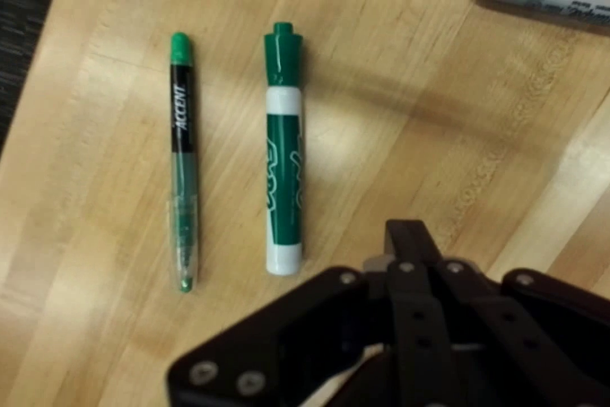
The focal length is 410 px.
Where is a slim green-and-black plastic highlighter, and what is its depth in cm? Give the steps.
Pixel: (184, 164)
Endpoints: (183, 34), (185, 292)
Span in pixels = √((185 - 183)² + (292 - 34)²) = 258 px
Actual span ≈ 13.5 cm
Distance = focal length · actual span / span in pixels = 410 · 13.5 / 258 = 21.5 cm
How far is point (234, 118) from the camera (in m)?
0.217
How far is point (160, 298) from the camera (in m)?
0.244
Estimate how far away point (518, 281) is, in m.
0.118
